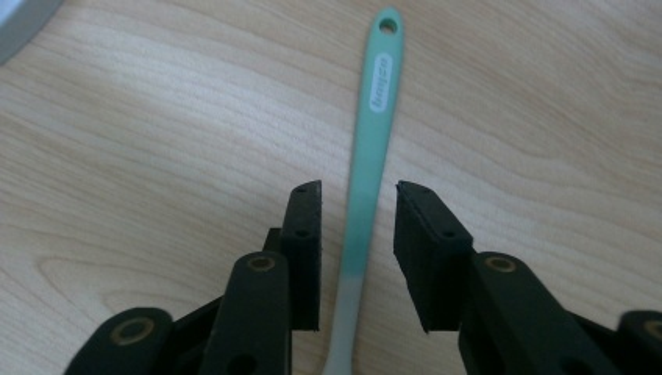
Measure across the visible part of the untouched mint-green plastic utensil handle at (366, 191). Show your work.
Actual size: about 1.2 cm
Opposite edges: (348, 189), (377, 193)
Apparent size = sqrt((377 - 348)^2 + (193 - 189)^2) = 29 px
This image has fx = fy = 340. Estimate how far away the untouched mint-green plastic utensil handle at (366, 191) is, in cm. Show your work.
Depth = focal length * actual size / apparent size = 340 * 1.2 / 29 = 14.1 cm
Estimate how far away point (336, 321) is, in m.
0.136
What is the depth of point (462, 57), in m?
0.146
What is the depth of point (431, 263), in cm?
7.5
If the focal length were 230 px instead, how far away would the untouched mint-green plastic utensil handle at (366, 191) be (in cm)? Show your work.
Depth = focal length * actual size / apparent size = 230 * 1.2 / 29 = 9.5 cm
